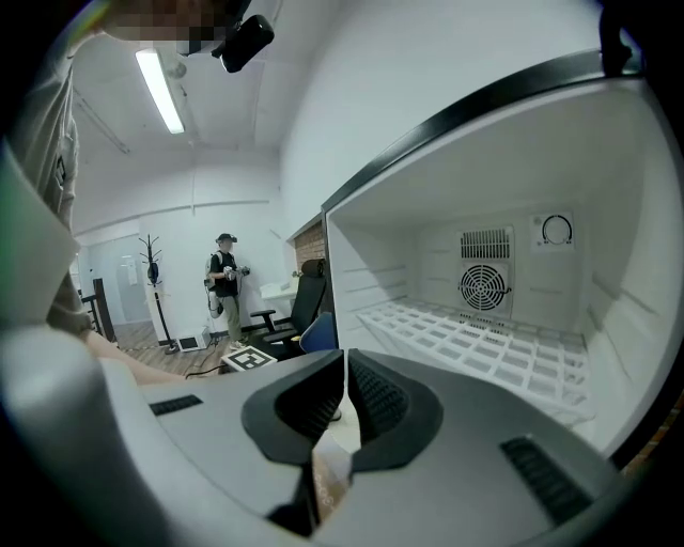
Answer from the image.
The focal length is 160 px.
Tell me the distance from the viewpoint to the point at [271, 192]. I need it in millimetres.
2315 mm.

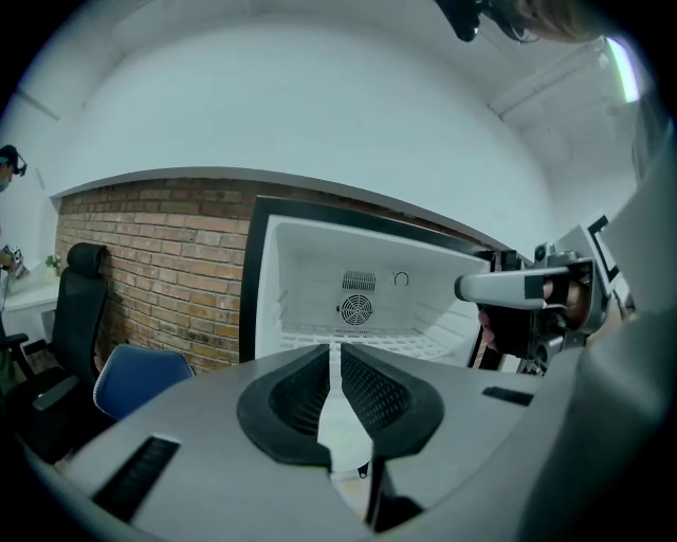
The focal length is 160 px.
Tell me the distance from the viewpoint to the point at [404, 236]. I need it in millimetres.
188 mm.

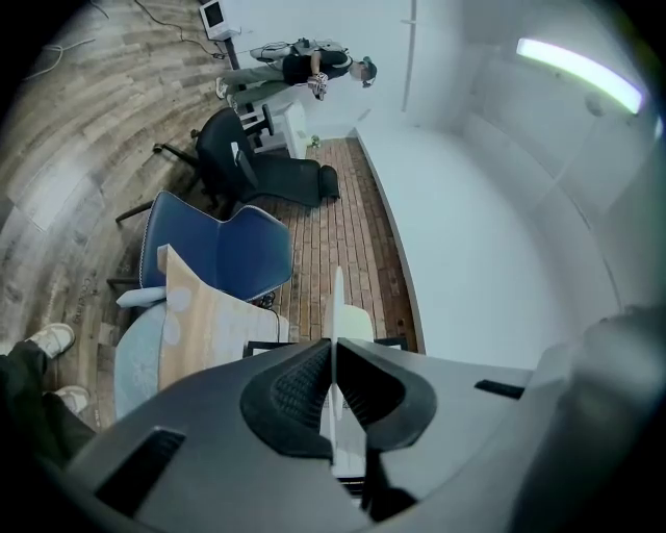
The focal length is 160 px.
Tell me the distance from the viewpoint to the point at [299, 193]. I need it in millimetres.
1034 mm.

